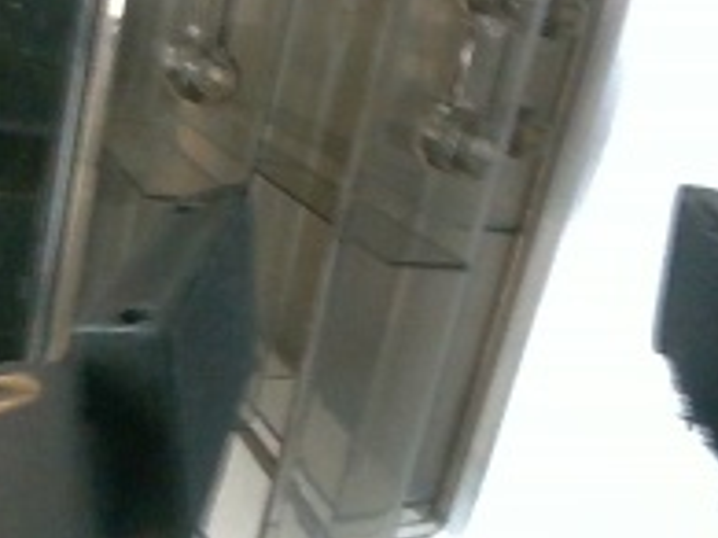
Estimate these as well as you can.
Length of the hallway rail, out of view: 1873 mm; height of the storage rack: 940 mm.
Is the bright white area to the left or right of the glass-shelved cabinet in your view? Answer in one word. Right
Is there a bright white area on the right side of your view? Yes, there is.
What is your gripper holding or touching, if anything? It doesn't appear to be holding anything.
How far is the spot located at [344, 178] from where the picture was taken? 15.3 cm
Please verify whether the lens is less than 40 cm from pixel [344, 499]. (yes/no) Yes
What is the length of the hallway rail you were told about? 1873 mm
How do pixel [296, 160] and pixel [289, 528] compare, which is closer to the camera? Pixel [296, 160]
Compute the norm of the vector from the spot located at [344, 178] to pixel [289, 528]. 7.9 cm
